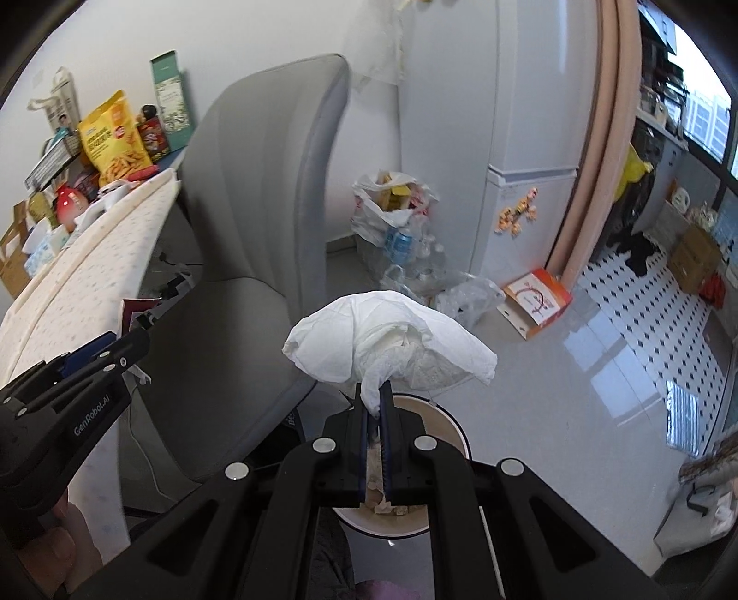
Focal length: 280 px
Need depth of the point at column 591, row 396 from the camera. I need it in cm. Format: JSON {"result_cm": 79.3}
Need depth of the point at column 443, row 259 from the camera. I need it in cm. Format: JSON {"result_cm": 101.7}
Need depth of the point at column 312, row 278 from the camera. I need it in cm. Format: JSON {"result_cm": 34.8}
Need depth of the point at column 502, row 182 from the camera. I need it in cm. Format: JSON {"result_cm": 62.4}
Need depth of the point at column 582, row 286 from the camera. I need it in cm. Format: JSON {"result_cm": 112.1}
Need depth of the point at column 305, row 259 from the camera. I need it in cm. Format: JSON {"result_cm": 32.4}
